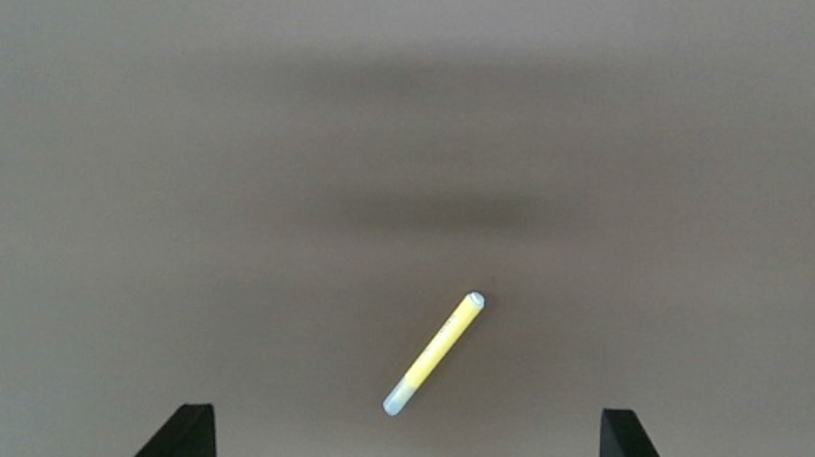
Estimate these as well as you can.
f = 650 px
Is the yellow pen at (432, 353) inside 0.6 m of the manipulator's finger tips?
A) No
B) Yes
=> B
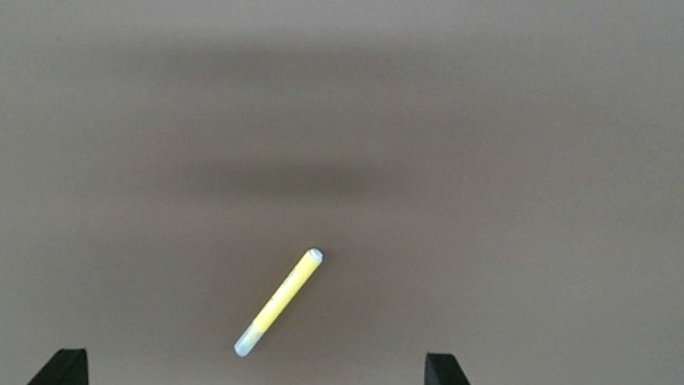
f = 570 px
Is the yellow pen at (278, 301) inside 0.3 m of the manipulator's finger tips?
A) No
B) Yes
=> A
